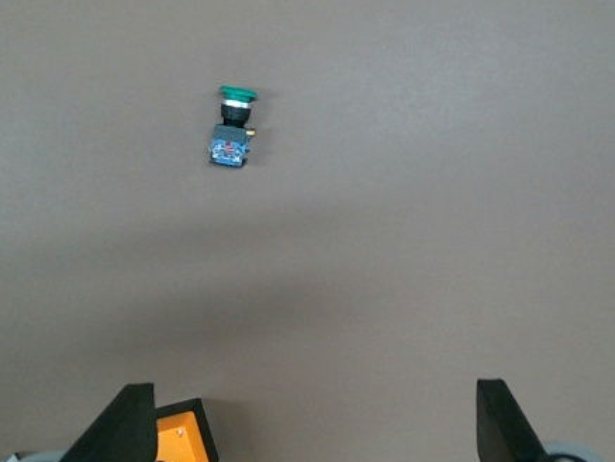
Find the depth of the orange box near <173, 459>. A rough figure will do.
=> Roughly 561mm.
What distance separates the orange box near <173, 459> from the green button near <234, 124>? A rough figure will do.
=> roughly 335mm
How far from the camera would you say the green button near <234, 124> is? A rough figure will do.
=> 546mm or so.
In this picture, how far from the camera is pixel <376, 402>? A rough figure will do.
=> About 607mm.
In this picture, how far from the camera is pixel <394, 285>? A rough figure will do.
=> That's 584mm.
